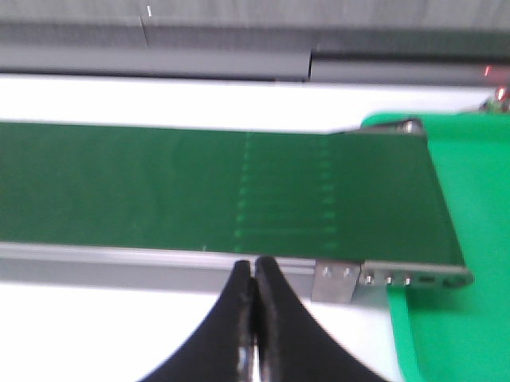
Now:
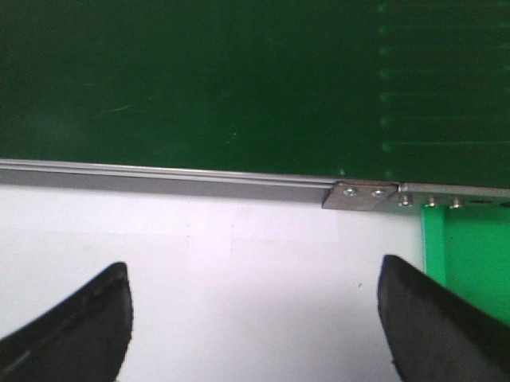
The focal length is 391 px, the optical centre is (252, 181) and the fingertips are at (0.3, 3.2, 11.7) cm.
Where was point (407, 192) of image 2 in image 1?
[369, 270]
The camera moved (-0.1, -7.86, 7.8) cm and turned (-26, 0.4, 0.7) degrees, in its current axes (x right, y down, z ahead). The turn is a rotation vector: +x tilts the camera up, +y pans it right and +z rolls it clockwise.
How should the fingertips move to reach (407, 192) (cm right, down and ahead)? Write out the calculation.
Match in image 1: (369, 270)
Lens distortion: small
Without the rotation = (369, 270) rotated by (26, -0.4, -0.7) degrees = (366, 88)
Parallax in y = 88 − 192 = -104 px
Pixels from centre = 88 − 181 = -93 px
Depth = (focal length × move down − pixels from centre × move ahead) ÷ parallax = (391 × (-7.86) − (-93) × 7.8) ÷ (-104) = (-3073.26 − (-725.4)) ÷ (-104) = -2347.86 ÷ (-104) = 22.6 cm
Right of the camera = (x − centre x) × depth ÷ focal length = (407 − 252) × 22.6 ÷ 391 = 9.0 cm
Down from the camera = (y − centre y) × depth ÷ focal length = (192 − 181) × 22.6 ÷ 391 = 0.6 cm
From the fingertips = (right, down, depth) − fingertips = (9.0, 0.6, 22.6) − (0.3, 3.2, 11.7) = (8.7, -2.6, 10.9) cm
Between the fingers? no
